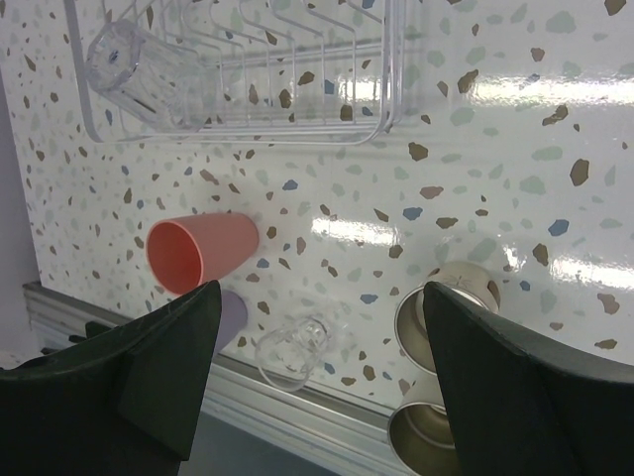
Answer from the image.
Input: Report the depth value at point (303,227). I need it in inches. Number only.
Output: 16.8
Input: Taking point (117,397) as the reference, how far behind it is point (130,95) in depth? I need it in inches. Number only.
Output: 10.3
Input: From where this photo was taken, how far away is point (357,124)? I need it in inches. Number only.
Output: 14.6
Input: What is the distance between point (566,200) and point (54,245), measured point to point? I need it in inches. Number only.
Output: 29.6
